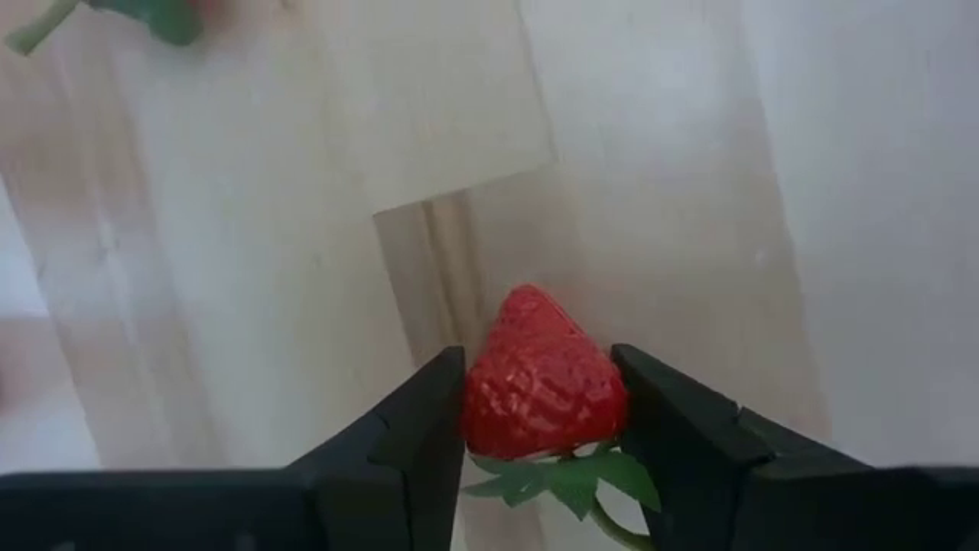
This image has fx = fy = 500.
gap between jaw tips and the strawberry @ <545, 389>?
about 2 centimeters
